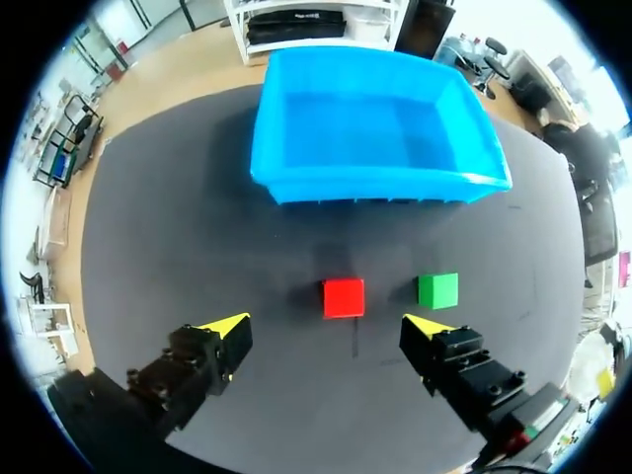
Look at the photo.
The physical width of the red cube @ (343, 297) comes out to 33 mm.
From the viewpoint of this photo, the blue box is 135 mm away.
The vector from the red cube @ (343, 297) to the blue box @ (326, 182) has a length of 87 mm.
The depth of the green cube @ (436, 288) is 157 mm.
The camera sees the red cube @ (343, 297) at a depth of 157 mm.
